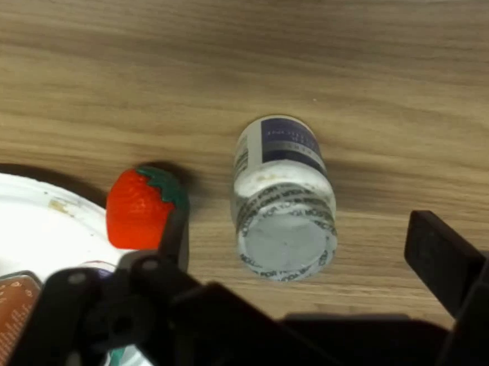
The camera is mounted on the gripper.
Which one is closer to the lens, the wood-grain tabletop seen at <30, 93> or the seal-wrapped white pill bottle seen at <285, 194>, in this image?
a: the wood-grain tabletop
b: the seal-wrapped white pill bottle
b
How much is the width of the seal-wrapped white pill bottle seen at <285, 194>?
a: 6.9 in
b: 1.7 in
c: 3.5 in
b
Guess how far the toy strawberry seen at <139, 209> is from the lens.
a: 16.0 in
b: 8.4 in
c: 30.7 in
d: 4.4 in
b
